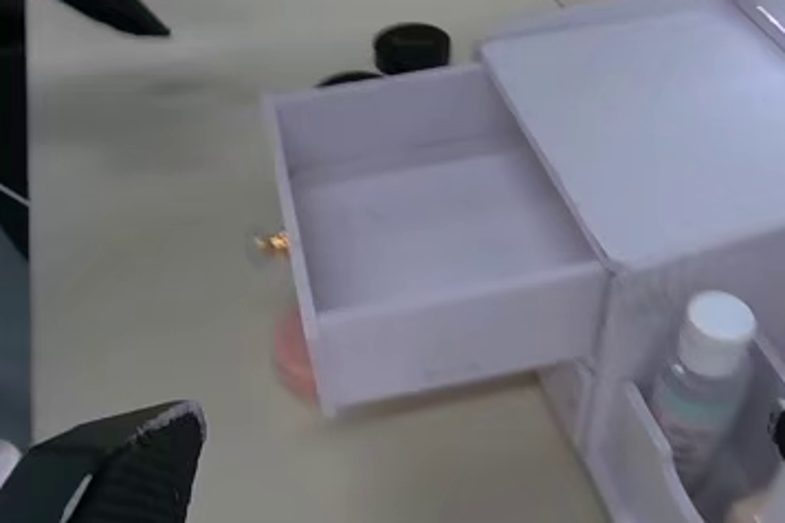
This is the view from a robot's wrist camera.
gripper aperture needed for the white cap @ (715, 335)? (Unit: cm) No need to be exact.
roughly 2 cm
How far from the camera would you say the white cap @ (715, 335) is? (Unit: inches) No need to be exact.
roughly 11 in
